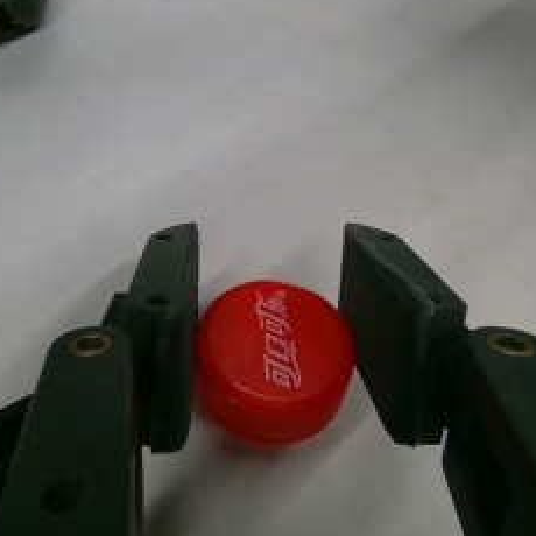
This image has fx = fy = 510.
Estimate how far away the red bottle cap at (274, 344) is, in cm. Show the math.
Physical size ≈ 3.1 cm
Edge pixels: (274, 280), (274, 443)
Size in pixels = 443 − 280 = 163 px
Distance from the camera = focal length × physical size / size in pixels = 510 × 3.1 / 163 = 9.7 cm
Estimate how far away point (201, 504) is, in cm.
12.0
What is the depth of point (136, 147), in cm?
16.8
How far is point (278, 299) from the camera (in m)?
0.101
